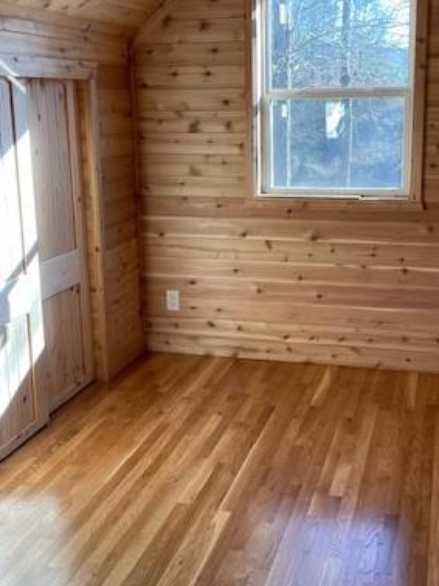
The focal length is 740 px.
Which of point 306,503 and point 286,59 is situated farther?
point 286,59

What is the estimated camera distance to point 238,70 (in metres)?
4.41

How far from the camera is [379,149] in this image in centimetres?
431

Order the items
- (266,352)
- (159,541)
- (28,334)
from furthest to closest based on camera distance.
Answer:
1. (266,352)
2. (28,334)
3. (159,541)

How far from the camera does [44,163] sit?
12.9 feet

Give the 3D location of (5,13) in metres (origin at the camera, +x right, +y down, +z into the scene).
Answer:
(-0.96, -1.26, 3.36)

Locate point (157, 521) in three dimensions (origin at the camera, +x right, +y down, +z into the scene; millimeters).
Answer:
(-249, 923, 3044)

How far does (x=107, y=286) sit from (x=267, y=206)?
1.09m

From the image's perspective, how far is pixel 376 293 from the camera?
448 centimetres

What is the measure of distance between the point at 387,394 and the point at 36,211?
7.14ft

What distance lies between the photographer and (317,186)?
4.50 meters

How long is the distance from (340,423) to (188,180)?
71.5 inches

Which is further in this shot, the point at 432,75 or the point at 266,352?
the point at 266,352

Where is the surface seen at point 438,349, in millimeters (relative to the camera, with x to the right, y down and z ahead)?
(1320, 341, 4432)

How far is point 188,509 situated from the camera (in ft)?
10.3

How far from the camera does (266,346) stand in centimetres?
482

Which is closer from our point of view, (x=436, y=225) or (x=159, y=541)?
(x=159, y=541)

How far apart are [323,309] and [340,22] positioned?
5.65 ft

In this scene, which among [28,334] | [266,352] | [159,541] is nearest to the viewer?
[159,541]

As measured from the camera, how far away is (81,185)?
427cm

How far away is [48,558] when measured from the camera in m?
2.82

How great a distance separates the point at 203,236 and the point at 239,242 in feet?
0.79

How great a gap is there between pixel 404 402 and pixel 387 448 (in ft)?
1.91
